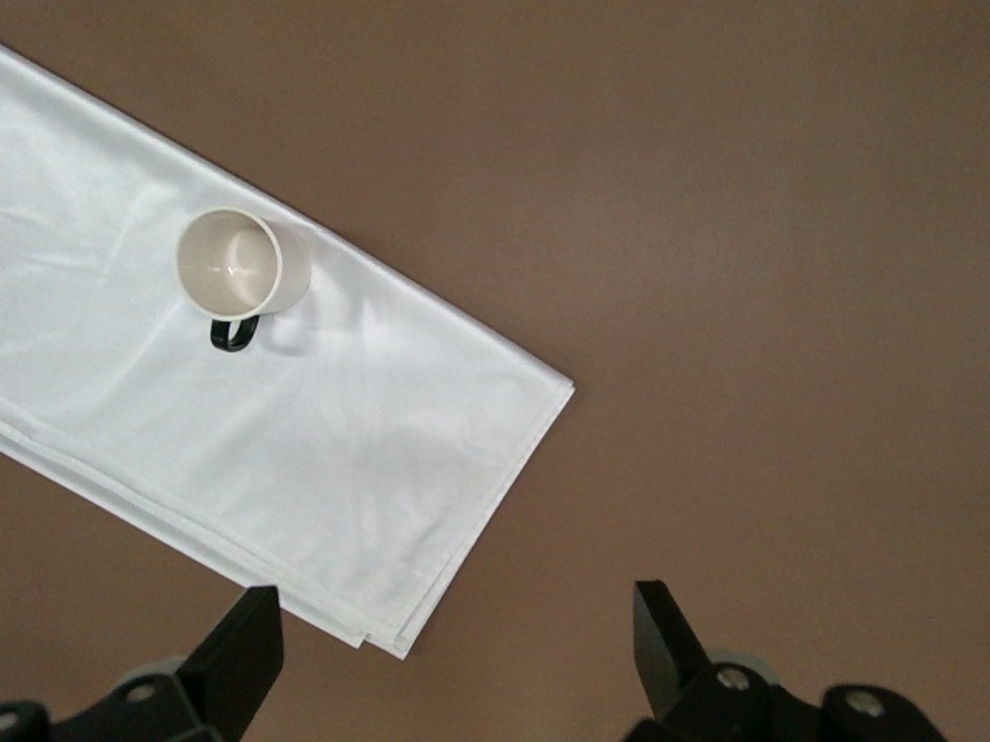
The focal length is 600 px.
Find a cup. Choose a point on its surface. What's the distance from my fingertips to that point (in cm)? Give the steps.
Where the fingertips would meet: pixel (459, 591), depth ≈ 16.4 cm
Cup: pixel (242, 263), depth ≈ 57.7 cm
Forward = object depth - fingertip depth = 57.7 - 16.4 = 41.3 cm
Right of the fingertips ≈ -23.8 cm
Down from the fingertips ≈ -16.6 cm
Total distance = sqrt(forward^2 + right^2 + down^2) = sqrt(41.3^2 + (-23.8)^2 + (-16.6)^2) = 50.5 cm
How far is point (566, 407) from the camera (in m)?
0.584
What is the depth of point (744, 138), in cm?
54.9
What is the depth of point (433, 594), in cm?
61.1
